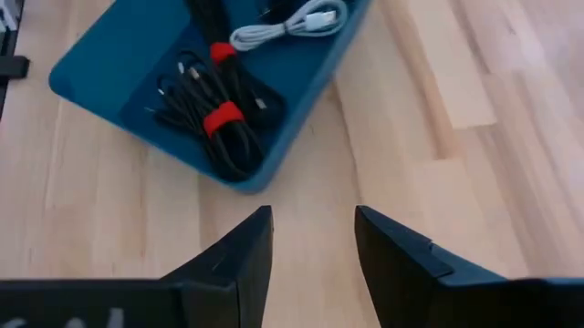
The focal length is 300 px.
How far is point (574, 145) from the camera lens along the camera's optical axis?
0.831 ft

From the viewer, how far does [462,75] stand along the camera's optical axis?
0.281 m

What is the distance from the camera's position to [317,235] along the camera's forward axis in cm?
24.1

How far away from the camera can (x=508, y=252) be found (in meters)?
0.228

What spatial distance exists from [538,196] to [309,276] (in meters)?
0.200

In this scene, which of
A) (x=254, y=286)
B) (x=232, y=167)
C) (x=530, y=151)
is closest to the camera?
(x=254, y=286)

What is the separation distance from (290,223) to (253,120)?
0.300 ft

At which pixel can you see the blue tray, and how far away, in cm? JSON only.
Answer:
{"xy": [110, 73], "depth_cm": 26.5}

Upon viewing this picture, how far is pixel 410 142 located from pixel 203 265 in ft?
0.786

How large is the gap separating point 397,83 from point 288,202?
6.11 inches

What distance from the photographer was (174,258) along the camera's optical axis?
241 mm

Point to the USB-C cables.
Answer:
(220, 113)

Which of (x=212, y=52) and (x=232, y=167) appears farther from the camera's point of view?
(x=212, y=52)

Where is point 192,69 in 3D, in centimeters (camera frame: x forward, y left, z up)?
(25.6, 8.5, 8.4)

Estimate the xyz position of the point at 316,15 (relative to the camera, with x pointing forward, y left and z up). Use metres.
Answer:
(0.292, -0.026, 0.151)

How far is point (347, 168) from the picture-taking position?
25.8 cm

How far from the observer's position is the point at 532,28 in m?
0.295

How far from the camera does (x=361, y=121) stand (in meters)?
0.271

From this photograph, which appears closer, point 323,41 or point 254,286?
point 254,286
